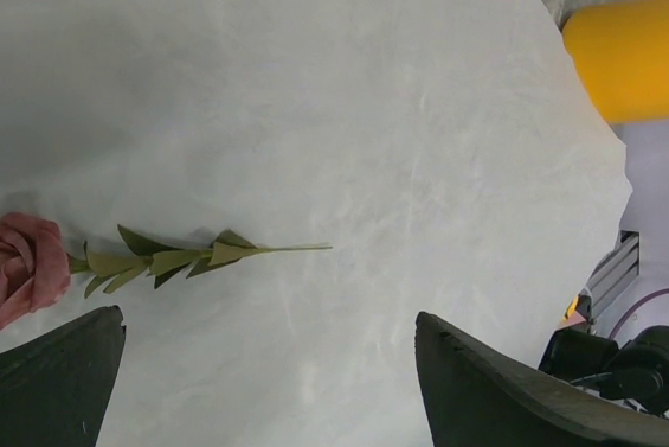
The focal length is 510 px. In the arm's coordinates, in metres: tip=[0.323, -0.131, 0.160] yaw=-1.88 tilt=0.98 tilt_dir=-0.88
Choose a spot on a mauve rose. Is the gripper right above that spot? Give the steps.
Mauve rose: at (18, 261)
Where the gripper would land: (109, 272)
Error right in the picture: about -0.043 m
Error up in the picture: about 0.009 m
Picture right, in the arm's axes = (cos(yaw), sin(yaw)) = (cos(-1.88), sin(-1.88)) = (-0.304, -0.953)
Picture up, in the arm's axes = (-sin(yaw), cos(yaw)) = (0.953, -0.304)
Move = error right * picture right + error up * picture up = -0.043 * (-0.304, -0.953) + 0.009 * (0.953, -0.304) = (0.022, 0.038) m
Goal = tip + move = (0.323, -0.131) + (0.022, 0.038) = (0.345, -0.093) m
Distance to move = sqrt(0.022^2 + 0.038^2) = 0.044 m
Lined up (within 0.02 m)? 0.044 >= 0.02, so no
